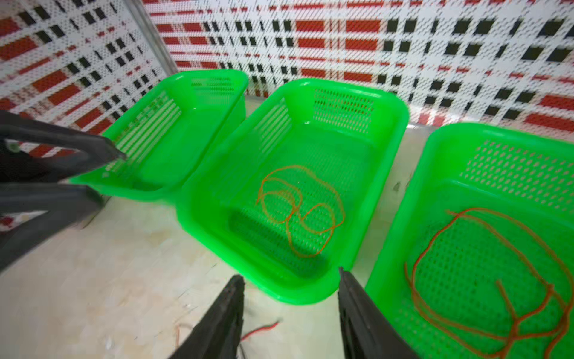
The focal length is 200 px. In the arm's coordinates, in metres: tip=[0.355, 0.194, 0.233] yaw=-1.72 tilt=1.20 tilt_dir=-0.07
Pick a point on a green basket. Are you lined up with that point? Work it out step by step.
Green basket: pixel (331, 127)
Going straight down, the gripper lands at: (323, 341)
Gap right in the image ≈ 0.063 m
Gap up in the image ≈ 0.369 m
Image right, in the arm's axes = (cos(yaw), sin(yaw)) = (cos(-1.72), sin(-1.72)) = (-0.149, -0.989)
Image up, in the arm's axes = (-sin(yaw), cos(yaw)) = (0.989, -0.149)
Move = gap right × image right + gap up × image up = 0.063 × (-0.149, -0.989) + 0.369 × (0.989, -0.149) = (0.356, -0.117) m
New position = tip + move = (0.355, 0.194) + (0.356, -0.117) = (0.711, 0.077) m
Distance to move = √(0.356² + (-0.117)²) = 0.375 m
Lined up (within 0.02 m)? 0.375 ≥ 0.02, so no
